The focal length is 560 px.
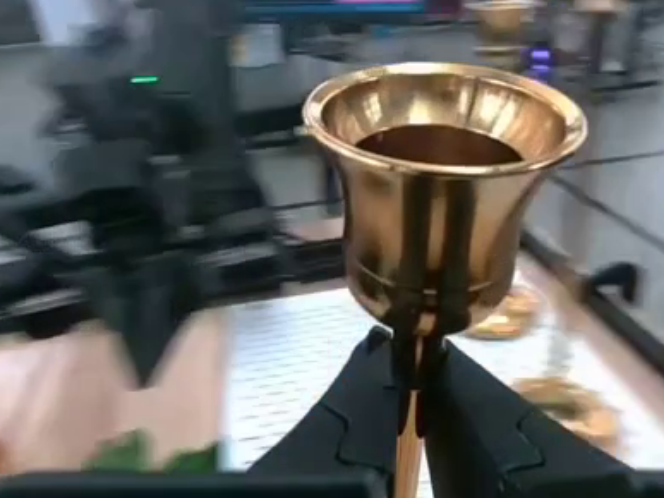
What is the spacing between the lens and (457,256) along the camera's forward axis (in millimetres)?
80

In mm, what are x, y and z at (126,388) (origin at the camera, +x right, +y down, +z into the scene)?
(-199, 136, 545)

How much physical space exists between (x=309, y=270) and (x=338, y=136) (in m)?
0.61

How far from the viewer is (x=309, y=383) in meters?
0.32

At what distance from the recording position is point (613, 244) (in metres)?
2.61

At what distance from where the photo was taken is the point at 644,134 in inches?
154.07

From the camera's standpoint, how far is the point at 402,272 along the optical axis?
8.3cm

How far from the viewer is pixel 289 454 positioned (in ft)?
0.20

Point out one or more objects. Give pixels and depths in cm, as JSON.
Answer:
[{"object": "tall candle stick holder", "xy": [445, 184], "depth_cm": 7.2}]

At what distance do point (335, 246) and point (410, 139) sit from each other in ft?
2.15

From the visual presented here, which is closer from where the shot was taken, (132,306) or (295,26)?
(132,306)

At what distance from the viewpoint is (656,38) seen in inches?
213.51

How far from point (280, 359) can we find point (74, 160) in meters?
0.17

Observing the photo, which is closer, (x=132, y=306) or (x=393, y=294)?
(x=393, y=294)

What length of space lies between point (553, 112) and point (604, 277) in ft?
1.91

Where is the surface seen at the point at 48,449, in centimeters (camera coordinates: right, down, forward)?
(-24.4, 17.3, 48.3)

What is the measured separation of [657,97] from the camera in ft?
15.39

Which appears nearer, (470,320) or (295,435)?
(295,435)
